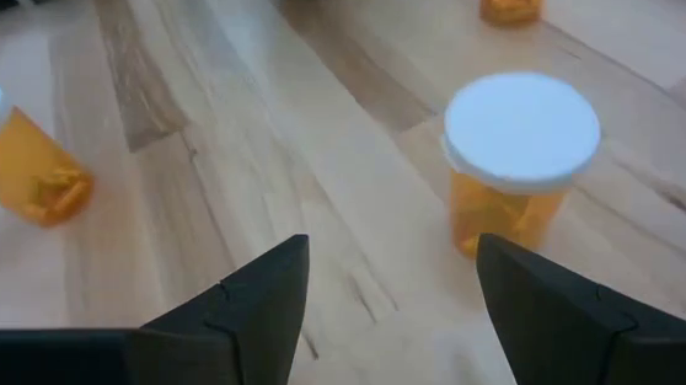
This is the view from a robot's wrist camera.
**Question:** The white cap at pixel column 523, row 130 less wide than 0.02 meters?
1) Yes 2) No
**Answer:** 2)

